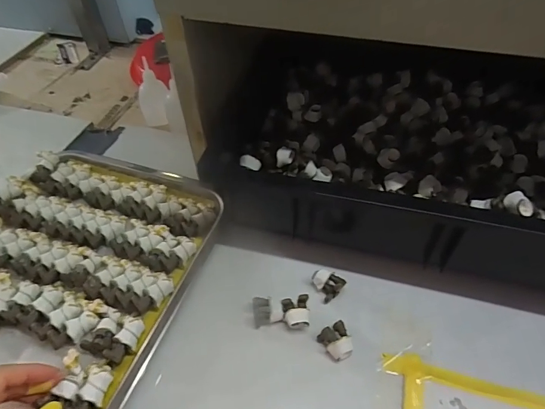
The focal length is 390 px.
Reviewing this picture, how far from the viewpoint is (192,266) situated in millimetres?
378

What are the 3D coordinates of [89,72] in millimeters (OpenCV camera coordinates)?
(-324, -235, 685)

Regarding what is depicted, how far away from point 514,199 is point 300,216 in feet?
0.647

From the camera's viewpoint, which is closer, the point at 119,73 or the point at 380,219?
the point at 380,219

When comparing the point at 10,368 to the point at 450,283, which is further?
the point at 450,283

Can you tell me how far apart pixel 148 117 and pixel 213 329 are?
0.342m

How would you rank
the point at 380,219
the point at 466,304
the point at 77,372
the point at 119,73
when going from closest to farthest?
the point at 77,372
the point at 466,304
the point at 380,219
the point at 119,73

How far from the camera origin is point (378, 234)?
0.418 meters

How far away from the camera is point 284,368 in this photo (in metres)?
0.337

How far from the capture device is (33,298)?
356mm

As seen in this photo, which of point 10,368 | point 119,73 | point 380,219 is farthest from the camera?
point 119,73

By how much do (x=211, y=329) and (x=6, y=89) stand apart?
0.554 m

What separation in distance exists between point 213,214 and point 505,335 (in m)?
0.299

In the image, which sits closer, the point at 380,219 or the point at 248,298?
the point at 248,298

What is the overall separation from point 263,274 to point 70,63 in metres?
0.582

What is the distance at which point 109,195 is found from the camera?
1.440ft

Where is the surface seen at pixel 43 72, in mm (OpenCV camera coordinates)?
(-400, -230, 674)

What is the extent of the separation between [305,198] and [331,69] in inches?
8.79

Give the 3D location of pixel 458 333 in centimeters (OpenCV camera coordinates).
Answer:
(16.5, 11.4, 34.2)

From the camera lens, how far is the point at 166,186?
1.499ft

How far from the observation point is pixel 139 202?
42.9 cm

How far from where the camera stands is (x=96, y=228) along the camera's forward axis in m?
0.404

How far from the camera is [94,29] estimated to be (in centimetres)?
69.2
